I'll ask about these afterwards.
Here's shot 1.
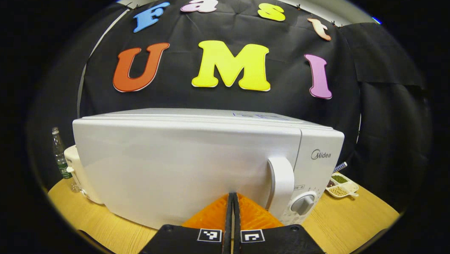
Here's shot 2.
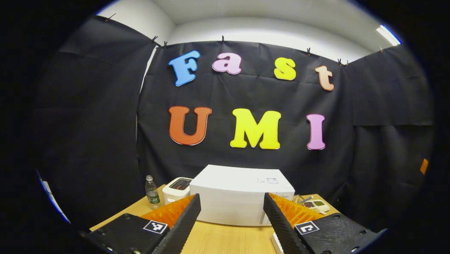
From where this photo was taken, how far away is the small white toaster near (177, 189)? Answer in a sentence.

The photo places the small white toaster near (177, 189) at a depth of 519mm.

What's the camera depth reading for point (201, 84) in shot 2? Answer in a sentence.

The depth at point (201, 84) in shot 2 is 959mm.

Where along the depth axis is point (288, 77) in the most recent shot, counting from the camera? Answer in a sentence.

The depth of point (288, 77) in the most recent shot is 909mm.

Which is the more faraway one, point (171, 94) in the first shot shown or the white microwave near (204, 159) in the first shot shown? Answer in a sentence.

As for point (171, 94) in the first shot shown and the white microwave near (204, 159) in the first shot shown, the farther away is point (171, 94) in the first shot shown.

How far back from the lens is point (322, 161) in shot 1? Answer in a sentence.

The photo places point (322, 161) in shot 1 at a depth of 122mm.

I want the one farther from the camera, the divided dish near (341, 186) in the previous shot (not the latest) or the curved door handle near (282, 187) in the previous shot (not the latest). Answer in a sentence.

Comparing the curved door handle near (282, 187) in the previous shot (not the latest) and the divided dish near (341, 186) in the previous shot (not the latest), the more distant object is the divided dish.

